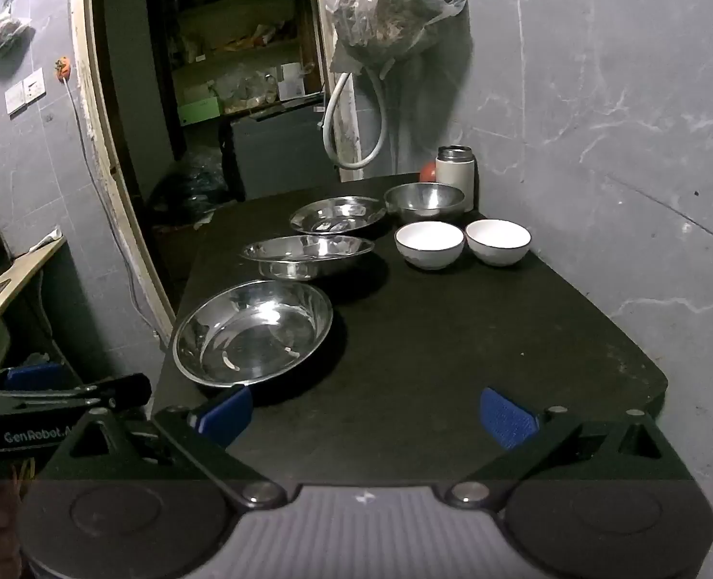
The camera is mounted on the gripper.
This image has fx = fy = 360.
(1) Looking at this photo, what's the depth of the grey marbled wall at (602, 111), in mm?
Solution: The depth is 273 mm.
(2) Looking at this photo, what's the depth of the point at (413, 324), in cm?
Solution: Roughly 36.8 cm.
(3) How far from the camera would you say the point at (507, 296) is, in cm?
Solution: Roughly 38.9 cm.
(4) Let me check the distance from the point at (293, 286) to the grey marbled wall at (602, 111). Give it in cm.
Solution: roughly 39.5 cm
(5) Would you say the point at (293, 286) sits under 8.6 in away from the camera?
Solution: No
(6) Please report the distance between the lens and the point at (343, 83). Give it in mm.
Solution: About 799 mm from the camera.
